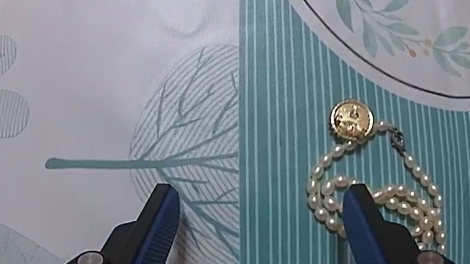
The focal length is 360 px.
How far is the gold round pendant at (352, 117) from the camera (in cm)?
15.8
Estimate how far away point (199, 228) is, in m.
0.14
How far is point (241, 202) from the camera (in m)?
0.14
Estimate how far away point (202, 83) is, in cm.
15.3
